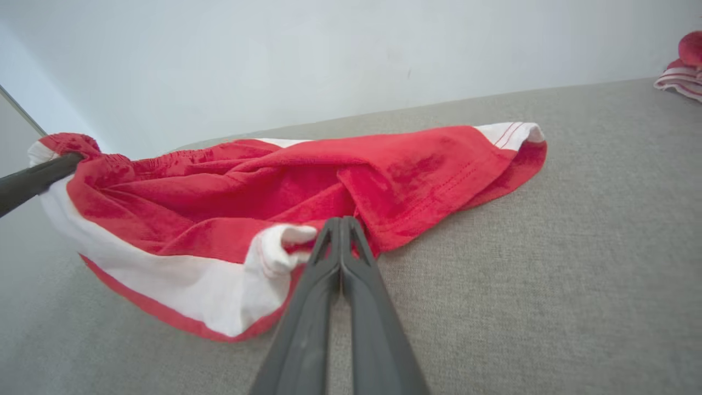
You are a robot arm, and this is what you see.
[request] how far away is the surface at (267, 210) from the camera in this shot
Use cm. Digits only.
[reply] 22.1
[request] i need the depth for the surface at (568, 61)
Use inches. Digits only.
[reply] 16.6
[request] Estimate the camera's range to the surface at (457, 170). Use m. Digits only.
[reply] 0.175
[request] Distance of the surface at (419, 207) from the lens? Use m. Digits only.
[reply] 0.174
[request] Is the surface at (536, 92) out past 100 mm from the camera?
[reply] Yes.
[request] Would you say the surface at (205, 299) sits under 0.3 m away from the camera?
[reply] Yes.
